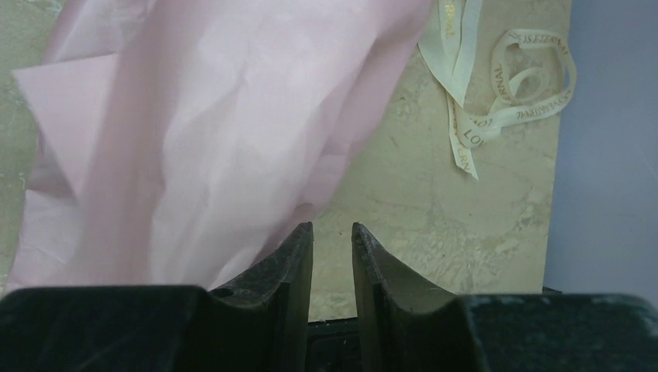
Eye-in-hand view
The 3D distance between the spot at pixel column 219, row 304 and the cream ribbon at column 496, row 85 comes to 45.7 cm.
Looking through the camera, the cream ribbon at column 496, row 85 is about 41.7 cm away.
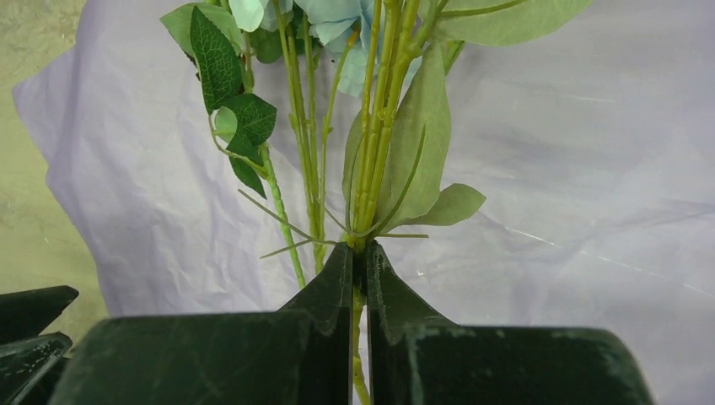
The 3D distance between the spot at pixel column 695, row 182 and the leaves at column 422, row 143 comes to 17.0 cm.
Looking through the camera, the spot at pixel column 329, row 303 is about 8.5 cm away.
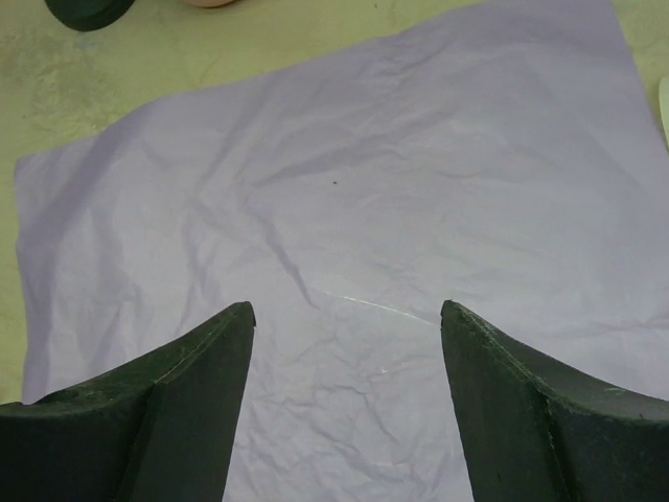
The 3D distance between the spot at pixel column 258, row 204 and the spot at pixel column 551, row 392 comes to 32.9 cm.
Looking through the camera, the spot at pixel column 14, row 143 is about 46.1 cm away.
